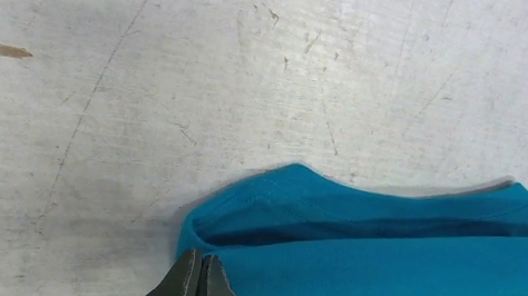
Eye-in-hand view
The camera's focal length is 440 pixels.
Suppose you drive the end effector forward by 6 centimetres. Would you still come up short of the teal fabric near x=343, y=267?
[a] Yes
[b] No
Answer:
[b] No
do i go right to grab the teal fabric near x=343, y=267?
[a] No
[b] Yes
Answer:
[b] Yes
